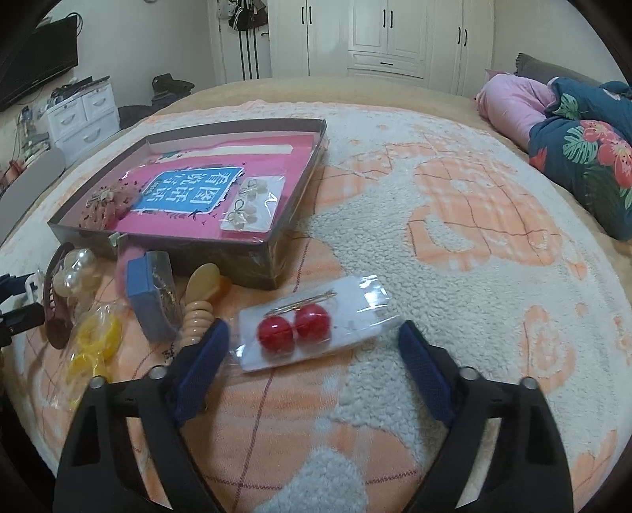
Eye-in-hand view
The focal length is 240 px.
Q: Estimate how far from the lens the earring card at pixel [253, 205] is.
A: around 18.0 cm
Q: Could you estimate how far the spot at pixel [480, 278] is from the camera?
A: around 13.4 cm
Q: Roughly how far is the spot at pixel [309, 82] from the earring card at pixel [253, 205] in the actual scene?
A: around 103.2 cm
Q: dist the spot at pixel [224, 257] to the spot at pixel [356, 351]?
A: around 8.3 cm
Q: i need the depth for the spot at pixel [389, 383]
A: around 9.5 cm
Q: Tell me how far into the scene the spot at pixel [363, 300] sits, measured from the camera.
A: around 12.2 cm
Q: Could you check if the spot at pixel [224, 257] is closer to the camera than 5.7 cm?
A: no
